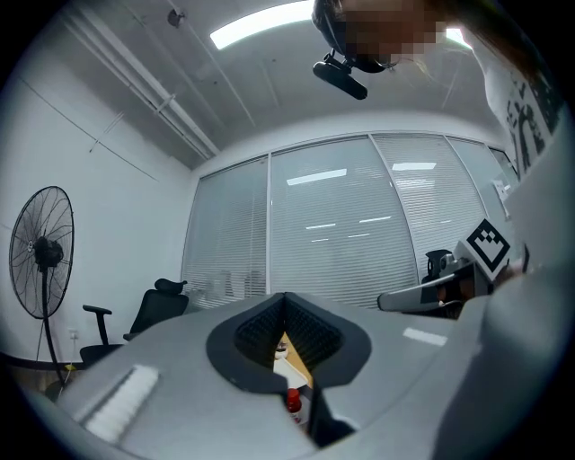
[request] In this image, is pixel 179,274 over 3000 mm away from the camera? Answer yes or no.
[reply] no
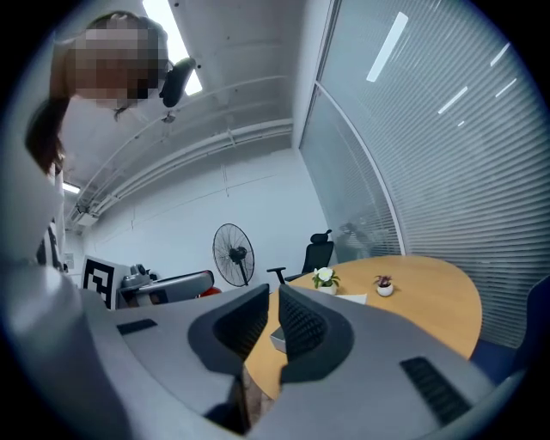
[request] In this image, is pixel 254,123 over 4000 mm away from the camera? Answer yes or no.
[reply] no
